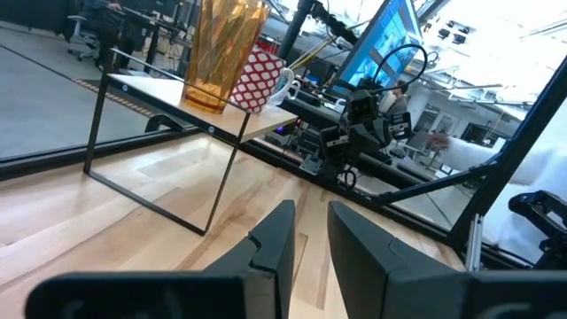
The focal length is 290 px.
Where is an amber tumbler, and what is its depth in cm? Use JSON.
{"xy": [233, 19], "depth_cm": 35.5}
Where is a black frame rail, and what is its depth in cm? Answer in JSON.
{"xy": [170, 110], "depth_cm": 38.2}
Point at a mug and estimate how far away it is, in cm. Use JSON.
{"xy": [264, 69], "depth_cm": 52.4}
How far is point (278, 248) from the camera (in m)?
0.07
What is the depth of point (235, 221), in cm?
48.3
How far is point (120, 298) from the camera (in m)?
0.04
